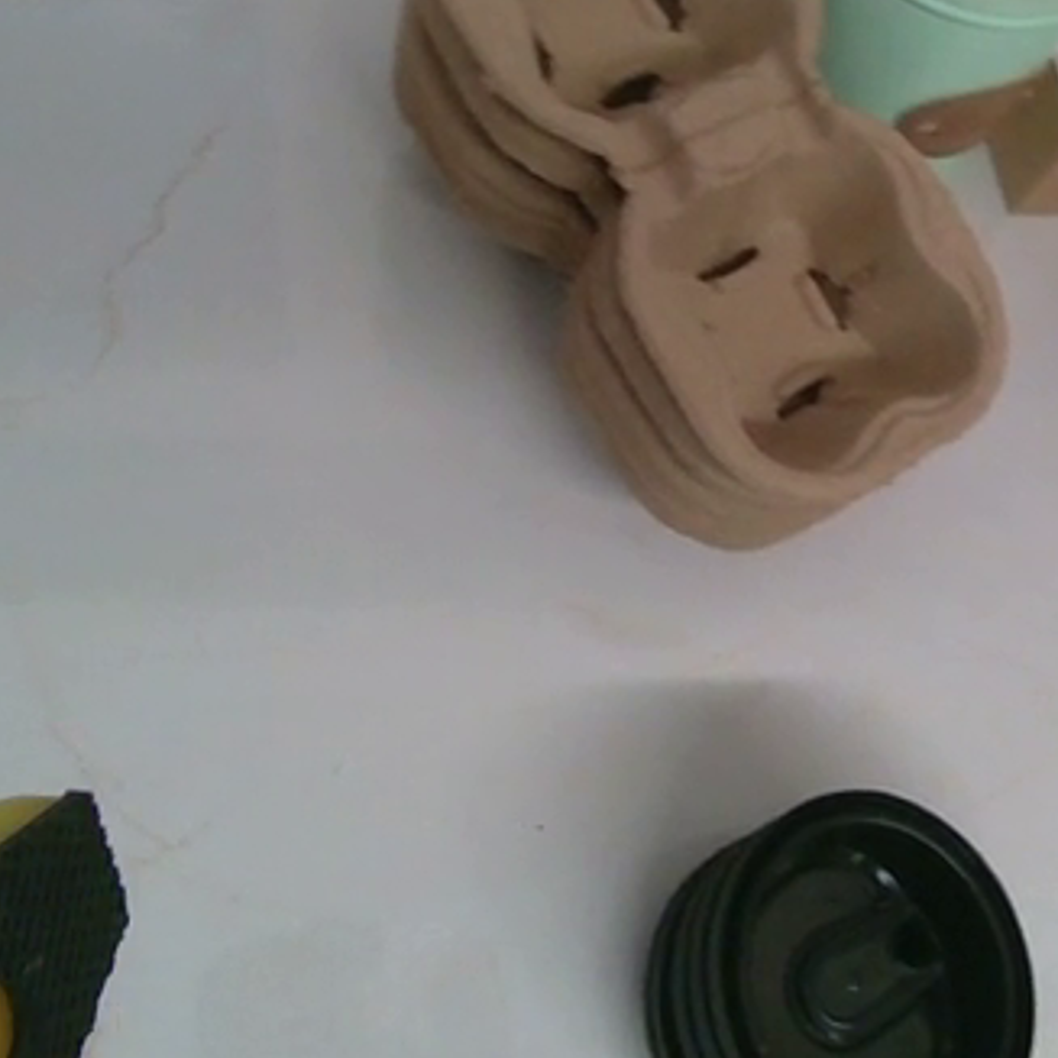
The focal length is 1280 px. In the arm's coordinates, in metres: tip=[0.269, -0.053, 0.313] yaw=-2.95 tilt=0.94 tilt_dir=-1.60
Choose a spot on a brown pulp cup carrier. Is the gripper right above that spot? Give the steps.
Brown pulp cup carrier: at (787, 296)
Where the gripper would land: (429, 969)
Error right in the picture ≈ 0.086 m
Error up in the picture ≈ 0.187 m
Picture right, in the arm's axes = (cos(yaw), sin(yaw)) = (cos(-2.95), sin(-2.95)) = (-0.982, -0.190)
Picture up, in the arm's axes = (-sin(yaw), cos(yaw)) = (0.190, -0.982)
Move = error right · picture right + error up · picture up = 0.086 · (-0.982, -0.190) + 0.187 · (0.190, -0.982) = (-0.049, -0.200) m
New position = tip + move = (0.269, -0.053) + (-0.049, -0.200) = (0.220, -0.253) m
Distance to move = √((-0.049)² + (-0.200)²) = 0.206 m
Lined up (within 0.02 m)? 0.206 ≥ 0.02, so no
